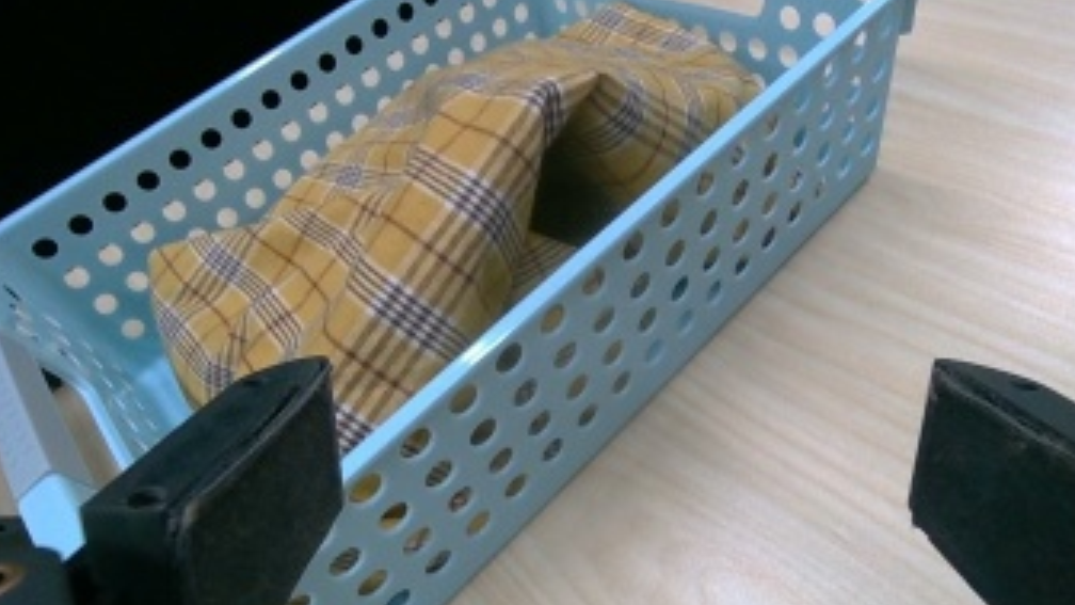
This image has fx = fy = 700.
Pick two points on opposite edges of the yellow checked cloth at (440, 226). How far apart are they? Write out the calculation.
Physical span ≈ 23.6 cm
Edges: (188, 390), (717, 48)
Apparent span = √((717 − 188)² + (390 − 48)²) = 630 px
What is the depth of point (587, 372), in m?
0.199
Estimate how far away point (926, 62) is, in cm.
31.4
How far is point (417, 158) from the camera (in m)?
0.178
